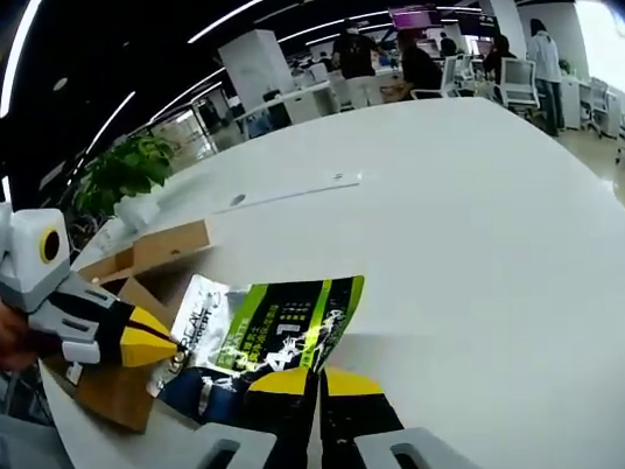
What is the distance between the camera and the pouch @ (x=281, y=330), in inches? Digits only.
5.5
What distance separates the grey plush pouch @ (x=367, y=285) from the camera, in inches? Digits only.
grey plush pouch not visible
Determine the distance from point (x=487, y=390) to point (x=177, y=266). (in inches) Digits only.
17.1
